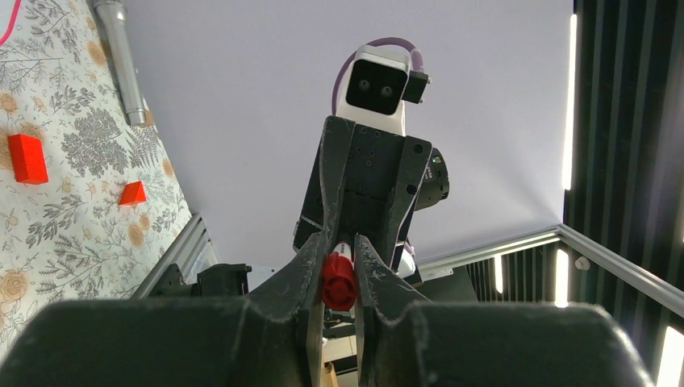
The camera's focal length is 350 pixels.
Where along the depth axis is pixel [623, 168], counting from the camera (m)?
Approximately 2.32 m.
farther from camera: pixel [406, 67] or pixel [623, 95]?
Pixel [623, 95], by depth.
Pixel [655, 100] vs pixel [251, 31], which is nearer the lens?
Pixel [251, 31] is closer to the camera.
Need to know if pixel [324, 264] is further from the camera than pixel [579, 188].
no
